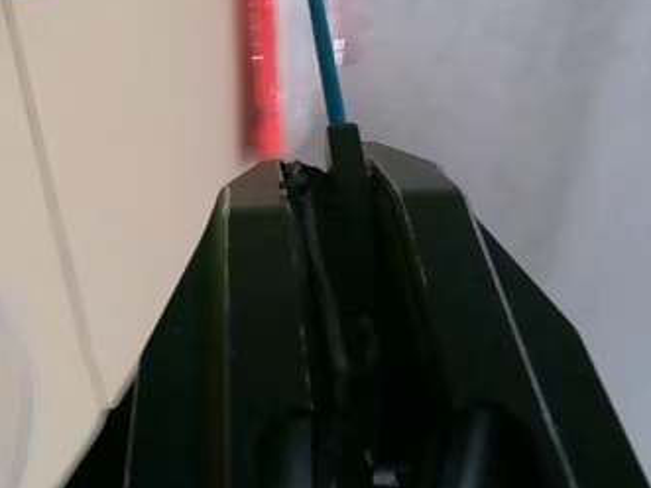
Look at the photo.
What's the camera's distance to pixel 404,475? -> Its depth is about 68mm.
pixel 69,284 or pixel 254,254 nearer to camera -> Pixel 254,254, I think.
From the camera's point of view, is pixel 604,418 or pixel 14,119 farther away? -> Probably pixel 14,119.
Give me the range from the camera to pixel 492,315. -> The depth is 65mm.
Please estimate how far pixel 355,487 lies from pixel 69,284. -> The distance is about 307mm.
